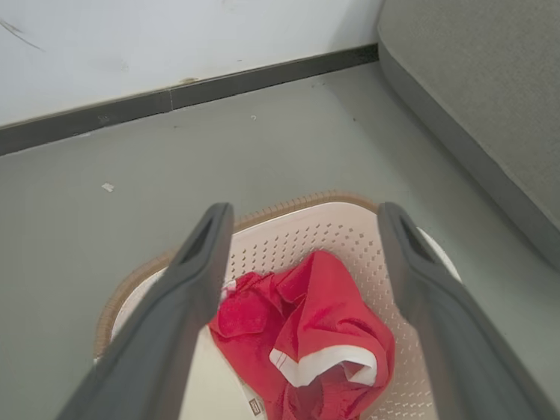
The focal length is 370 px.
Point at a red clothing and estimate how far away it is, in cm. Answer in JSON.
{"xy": [304, 342], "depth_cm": 33.1}
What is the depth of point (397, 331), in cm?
38.5
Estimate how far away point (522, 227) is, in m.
0.52
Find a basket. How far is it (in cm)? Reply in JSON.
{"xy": [324, 220], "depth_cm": 38.4}
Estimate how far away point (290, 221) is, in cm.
36.0
